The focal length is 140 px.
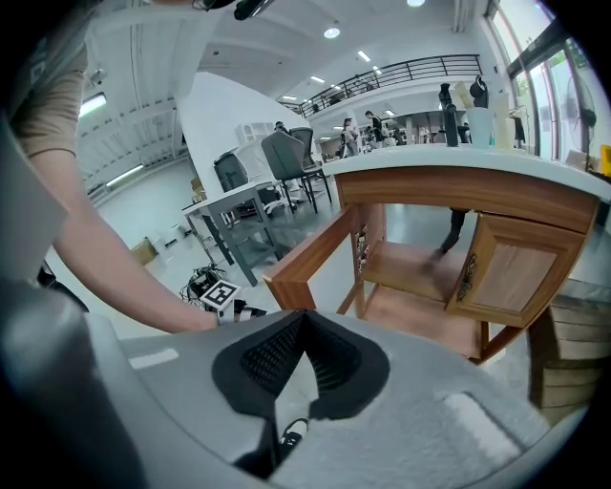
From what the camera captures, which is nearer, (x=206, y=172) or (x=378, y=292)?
(x=378, y=292)

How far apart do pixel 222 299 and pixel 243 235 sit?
885 millimetres

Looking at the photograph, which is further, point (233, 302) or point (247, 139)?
point (247, 139)

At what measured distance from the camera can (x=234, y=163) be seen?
1761 mm

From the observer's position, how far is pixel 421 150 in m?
0.17

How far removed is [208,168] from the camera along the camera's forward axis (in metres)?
1.93

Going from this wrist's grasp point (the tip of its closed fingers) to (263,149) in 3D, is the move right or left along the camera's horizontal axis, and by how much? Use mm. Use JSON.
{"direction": "left", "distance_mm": 377}

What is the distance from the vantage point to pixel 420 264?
15.94 inches

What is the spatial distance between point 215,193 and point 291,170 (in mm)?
1571

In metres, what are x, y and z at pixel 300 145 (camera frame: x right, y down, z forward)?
(-0.042, -0.792, 1.065)

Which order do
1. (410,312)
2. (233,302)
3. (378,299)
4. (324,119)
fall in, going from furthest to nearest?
(324,119) → (378,299) → (410,312) → (233,302)

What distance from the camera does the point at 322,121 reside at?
5143 millimetres

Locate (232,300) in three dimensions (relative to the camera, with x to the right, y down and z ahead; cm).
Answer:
(-14.3, 11.5, 25.7)

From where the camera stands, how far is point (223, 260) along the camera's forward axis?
68.54 inches

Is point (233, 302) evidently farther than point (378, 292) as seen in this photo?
No

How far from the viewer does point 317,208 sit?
5.109 feet

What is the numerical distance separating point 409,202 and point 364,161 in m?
0.12

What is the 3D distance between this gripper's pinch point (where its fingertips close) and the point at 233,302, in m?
0.21

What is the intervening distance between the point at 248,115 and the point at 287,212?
3076 mm

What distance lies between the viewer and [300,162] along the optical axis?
1143 mm

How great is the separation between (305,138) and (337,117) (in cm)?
499.6

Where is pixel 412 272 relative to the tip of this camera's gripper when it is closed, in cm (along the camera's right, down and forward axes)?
(34.4, 4.3, 28.3)

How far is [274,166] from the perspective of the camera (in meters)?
1.26

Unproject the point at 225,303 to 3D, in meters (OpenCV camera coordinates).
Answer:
(-0.153, 0.118, 0.247)

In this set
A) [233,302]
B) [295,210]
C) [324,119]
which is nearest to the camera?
[233,302]

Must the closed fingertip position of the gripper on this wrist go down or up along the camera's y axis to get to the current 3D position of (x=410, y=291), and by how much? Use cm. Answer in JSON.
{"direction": "down", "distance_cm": 8.8}

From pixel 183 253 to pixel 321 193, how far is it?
125.37 inches
